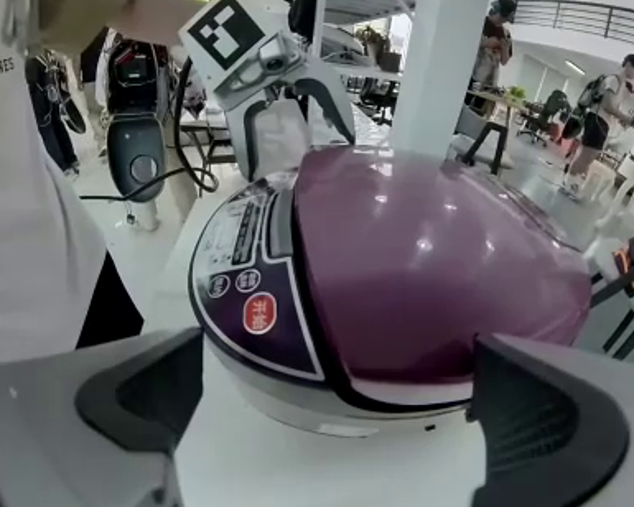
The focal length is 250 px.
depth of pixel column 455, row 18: 633 millimetres.
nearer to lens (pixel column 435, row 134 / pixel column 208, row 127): Pixel column 435, row 134.
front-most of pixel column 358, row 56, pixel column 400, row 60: Pixel column 400, row 60.
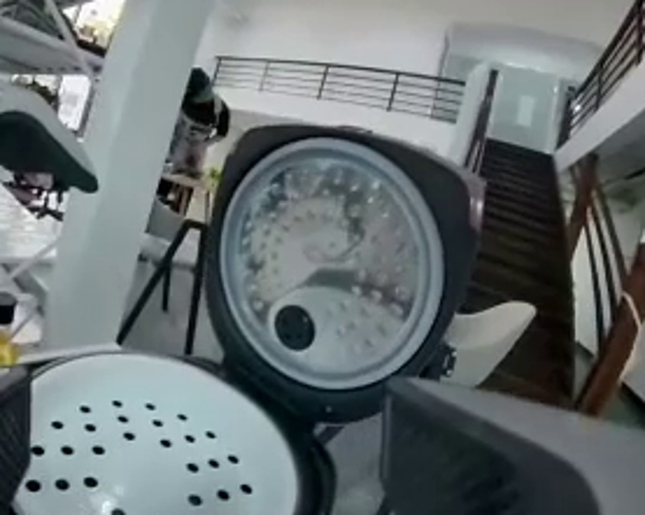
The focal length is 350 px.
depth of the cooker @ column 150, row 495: 227 millimetres.
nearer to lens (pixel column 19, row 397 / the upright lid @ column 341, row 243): Pixel column 19, row 397.
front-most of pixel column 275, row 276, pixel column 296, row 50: Pixel column 275, row 276.
